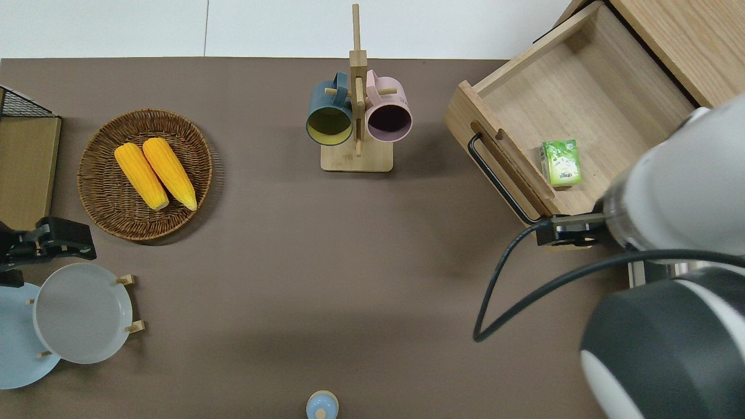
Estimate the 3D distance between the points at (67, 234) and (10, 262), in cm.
5.6
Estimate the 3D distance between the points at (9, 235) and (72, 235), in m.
0.054
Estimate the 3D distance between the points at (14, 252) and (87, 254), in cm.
8.5
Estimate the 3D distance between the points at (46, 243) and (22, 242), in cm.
3.7
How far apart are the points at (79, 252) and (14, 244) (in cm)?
7.2
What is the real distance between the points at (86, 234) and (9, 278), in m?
0.121
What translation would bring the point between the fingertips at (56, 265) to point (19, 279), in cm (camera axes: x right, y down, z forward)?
-3.8, 1.6, -1.0
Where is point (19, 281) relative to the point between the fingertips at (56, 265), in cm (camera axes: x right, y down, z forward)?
-3.7, 1.8, -1.1
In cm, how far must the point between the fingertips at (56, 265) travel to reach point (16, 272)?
4.4
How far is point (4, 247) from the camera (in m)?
0.402
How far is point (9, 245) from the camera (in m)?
0.407
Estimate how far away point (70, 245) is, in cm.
45.7
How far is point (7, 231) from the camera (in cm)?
40.9
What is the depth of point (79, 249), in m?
0.482
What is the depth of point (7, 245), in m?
0.405
